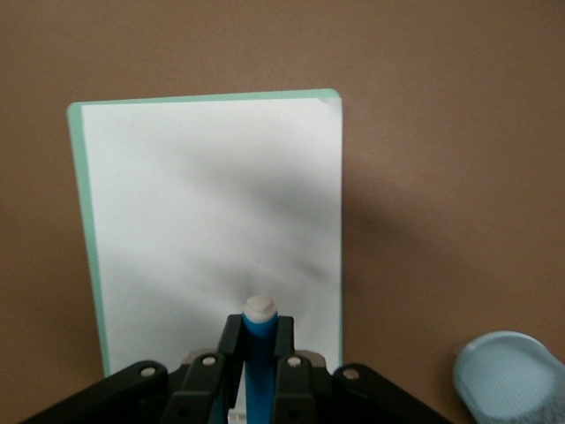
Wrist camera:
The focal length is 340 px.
From the viewpoint of this photo, the blue marker at x=259, y=357 is 153 millimetres away.
The spot at x=183, y=251 is at a depth of 292 millimetres.
The spot at x=208, y=90 appears at a camera distance of 269 millimetres.
The 3D distance between the blue marker at x=259, y=357 and the spot at x=208, y=90 comes to 205 millimetres.
The picture puts the spot at x=172, y=60 at a depth of 267 millimetres.
